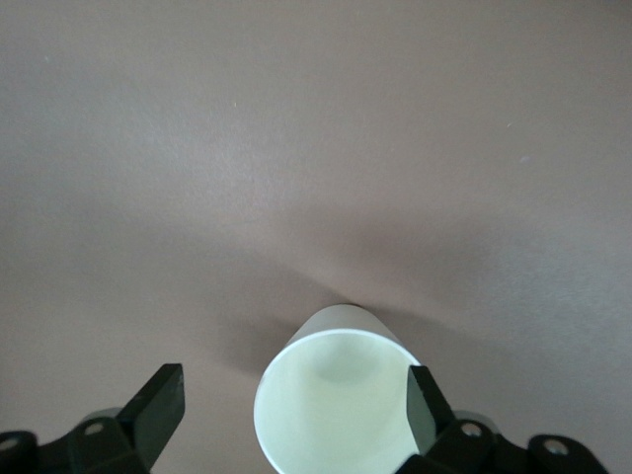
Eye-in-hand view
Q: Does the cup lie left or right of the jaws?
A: right
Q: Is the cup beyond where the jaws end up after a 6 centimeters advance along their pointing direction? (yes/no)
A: yes
